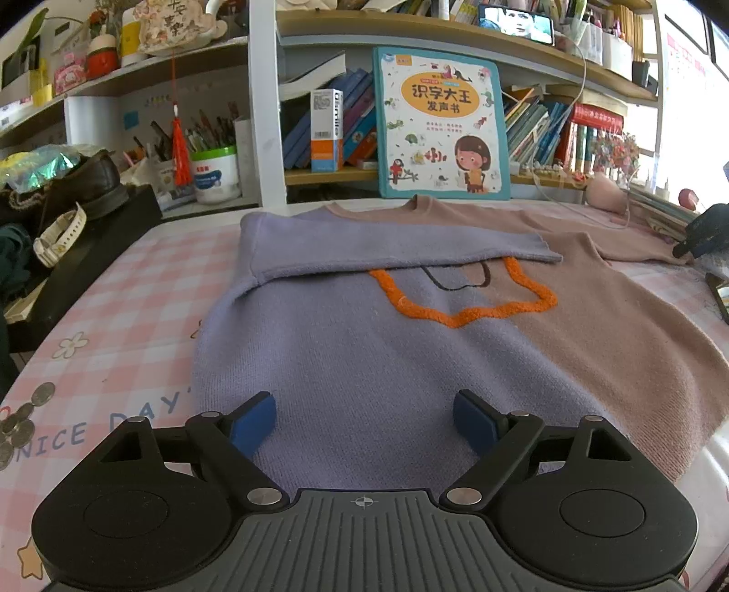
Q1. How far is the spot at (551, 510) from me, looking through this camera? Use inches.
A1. The spot at (551, 510) sits 2 inches from the camera.

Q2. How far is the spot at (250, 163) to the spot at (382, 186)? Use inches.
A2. From the spot at (250, 163) to the spot at (382, 186) it is 9 inches.

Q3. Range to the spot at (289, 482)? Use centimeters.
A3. The spot at (289, 482) appears at a camera distance of 11 centimeters.

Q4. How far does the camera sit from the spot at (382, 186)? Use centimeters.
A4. In camera coordinates, the spot at (382, 186) has a depth of 52 centimeters.

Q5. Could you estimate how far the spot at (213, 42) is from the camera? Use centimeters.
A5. The estimated depth of the spot at (213, 42) from the camera is 38 centimeters.

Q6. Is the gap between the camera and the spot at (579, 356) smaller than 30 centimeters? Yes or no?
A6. yes

